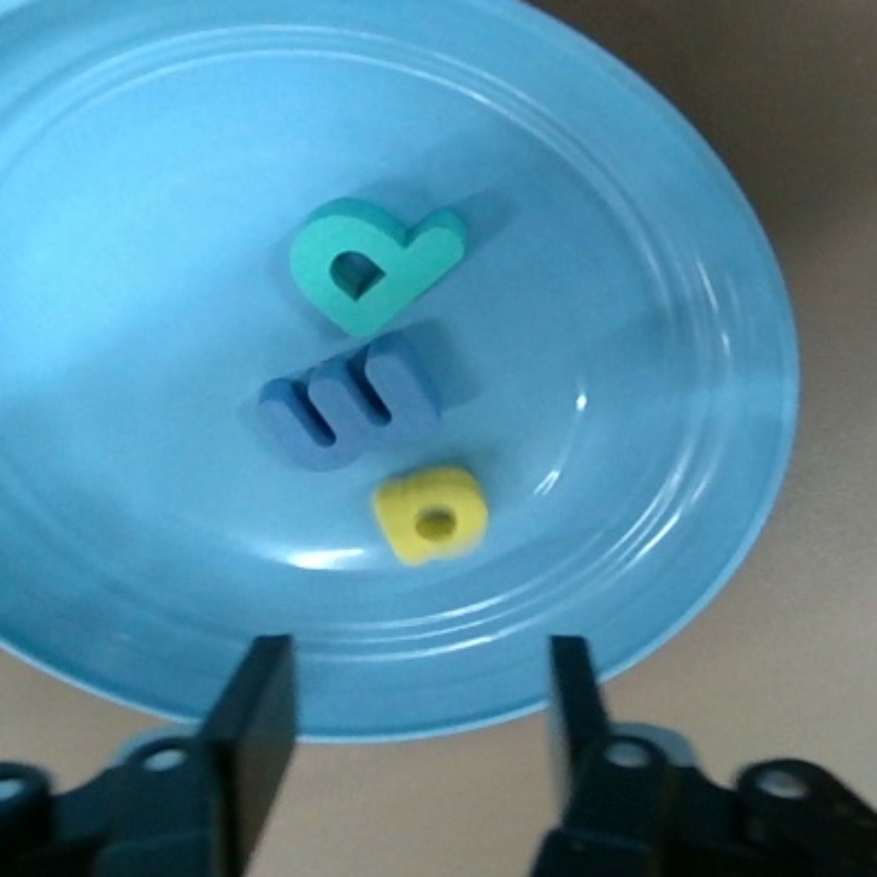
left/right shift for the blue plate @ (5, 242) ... left 8 centimeters
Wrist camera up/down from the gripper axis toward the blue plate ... up
